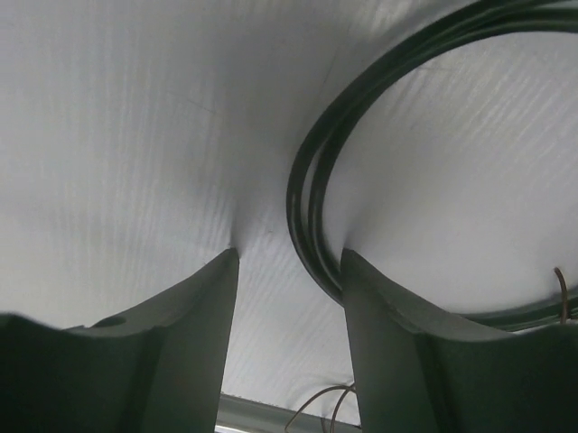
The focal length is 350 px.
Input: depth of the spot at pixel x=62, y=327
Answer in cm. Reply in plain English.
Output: The spot at pixel x=62, y=327 is at a depth of 18.6 cm.
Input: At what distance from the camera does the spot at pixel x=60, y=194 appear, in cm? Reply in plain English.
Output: From the viewpoint of this photo, the spot at pixel x=60, y=194 is 13.8 cm away.
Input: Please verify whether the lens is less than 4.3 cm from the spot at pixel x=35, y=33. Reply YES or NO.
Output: NO
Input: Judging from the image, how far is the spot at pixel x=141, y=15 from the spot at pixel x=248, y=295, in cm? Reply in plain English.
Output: The spot at pixel x=141, y=15 and the spot at pixel x=248, y=295 sit about 11.8 cm from each other.
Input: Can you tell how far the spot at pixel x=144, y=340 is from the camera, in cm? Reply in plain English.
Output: The spot at pixel x=144, y=340 has a depth from the camera of 5.9 cm.
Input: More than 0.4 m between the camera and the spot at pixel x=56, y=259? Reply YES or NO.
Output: NO
